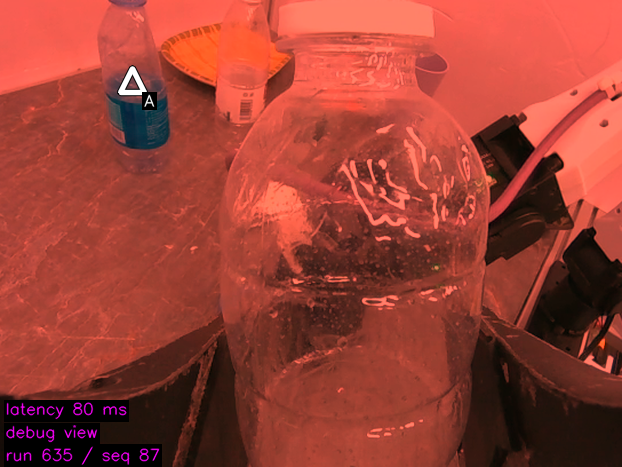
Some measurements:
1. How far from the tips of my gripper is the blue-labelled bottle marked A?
433 millimetres
